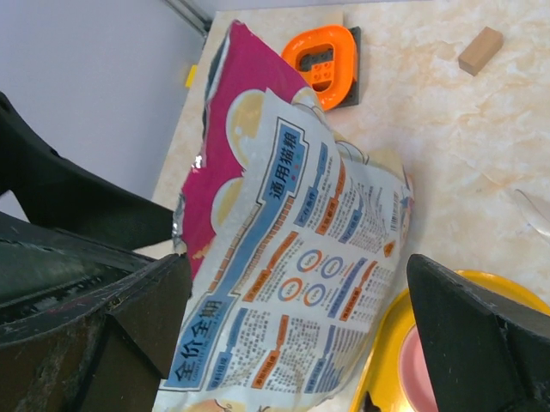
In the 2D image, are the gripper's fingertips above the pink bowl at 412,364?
Yes.
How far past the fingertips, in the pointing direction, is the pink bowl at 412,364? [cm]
It's 5.2 cm.
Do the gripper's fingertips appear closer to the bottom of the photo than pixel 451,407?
No.
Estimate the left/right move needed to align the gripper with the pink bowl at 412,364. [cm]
Best guess: 12.3 cm to the right.
